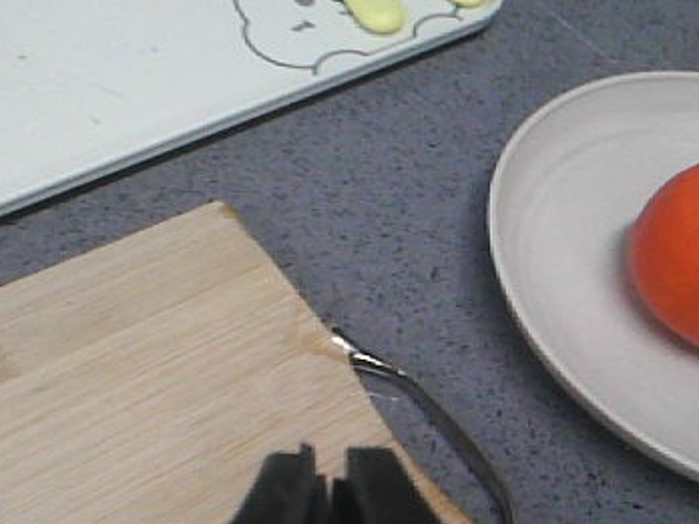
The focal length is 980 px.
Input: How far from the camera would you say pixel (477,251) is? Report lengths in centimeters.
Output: 38.7 cm.
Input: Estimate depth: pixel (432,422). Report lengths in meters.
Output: 0.330 m.
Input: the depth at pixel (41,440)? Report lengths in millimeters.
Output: 292 mm.
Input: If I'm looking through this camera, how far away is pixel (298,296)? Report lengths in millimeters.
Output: 338 mm.
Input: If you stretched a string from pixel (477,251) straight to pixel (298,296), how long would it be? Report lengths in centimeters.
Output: 8.5 cm.
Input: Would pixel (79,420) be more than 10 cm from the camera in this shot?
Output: Yes.
